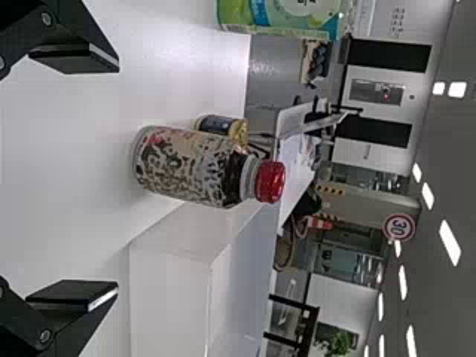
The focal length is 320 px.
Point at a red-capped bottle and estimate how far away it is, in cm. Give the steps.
Location: (194, 167)
Edges: (134, 154), (283, 184)
Size in the image = sqrt((283 - 134)^2 + (184 - 154)^2) = 152 px
Real size ≈ 13.2 cm
Depth = focal length * real size / size in the image = 320 * 13.2 / 152 = 27.8 cm
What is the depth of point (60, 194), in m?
0.22
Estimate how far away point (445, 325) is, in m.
4.74
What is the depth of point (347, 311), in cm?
984.7
